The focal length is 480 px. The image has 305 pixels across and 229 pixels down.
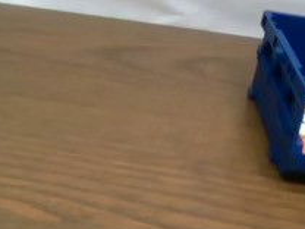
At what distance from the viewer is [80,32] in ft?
1.812

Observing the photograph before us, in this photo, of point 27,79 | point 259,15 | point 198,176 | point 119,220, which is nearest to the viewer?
point 119,220

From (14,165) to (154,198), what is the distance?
0.352 ft

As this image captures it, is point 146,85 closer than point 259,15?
Yes

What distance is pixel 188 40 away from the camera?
1.902ft

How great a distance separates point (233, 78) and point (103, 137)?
0.185 metres

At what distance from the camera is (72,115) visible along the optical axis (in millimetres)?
415

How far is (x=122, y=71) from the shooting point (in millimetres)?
492

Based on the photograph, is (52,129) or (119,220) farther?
(52,129)

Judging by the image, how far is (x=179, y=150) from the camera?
0.394 meters

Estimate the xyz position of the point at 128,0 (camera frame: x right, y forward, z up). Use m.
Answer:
(-0.030, 0.593, 0.140)

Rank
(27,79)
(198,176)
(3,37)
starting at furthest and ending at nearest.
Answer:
(3,37), (27,79), (198,176)

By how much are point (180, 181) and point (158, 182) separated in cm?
1.8

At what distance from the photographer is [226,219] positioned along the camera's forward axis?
1.097 ft

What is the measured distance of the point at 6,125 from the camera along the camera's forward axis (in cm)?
38.9

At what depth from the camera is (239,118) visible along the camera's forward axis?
1.477 ft

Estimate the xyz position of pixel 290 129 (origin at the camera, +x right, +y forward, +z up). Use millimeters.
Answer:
(105, 365, -12)

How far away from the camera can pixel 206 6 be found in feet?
1.946

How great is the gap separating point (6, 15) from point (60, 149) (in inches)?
10.31

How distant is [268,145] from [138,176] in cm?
12.9

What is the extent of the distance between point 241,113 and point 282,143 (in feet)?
0.284

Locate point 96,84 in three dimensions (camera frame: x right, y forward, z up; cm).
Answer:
(-5.5, 46.5, 2.9)

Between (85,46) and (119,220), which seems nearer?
(119,220)
